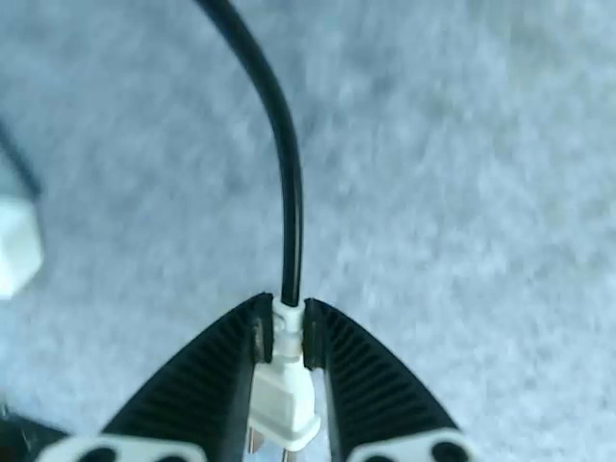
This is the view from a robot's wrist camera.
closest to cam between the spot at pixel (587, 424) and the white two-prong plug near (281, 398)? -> The white two-prong plug near (281, 398).
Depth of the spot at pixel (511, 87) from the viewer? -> 0.112 m.
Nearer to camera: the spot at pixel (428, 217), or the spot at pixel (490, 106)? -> The spot at pixel (490, 106).
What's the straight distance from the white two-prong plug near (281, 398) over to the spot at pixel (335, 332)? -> 0.031 m.
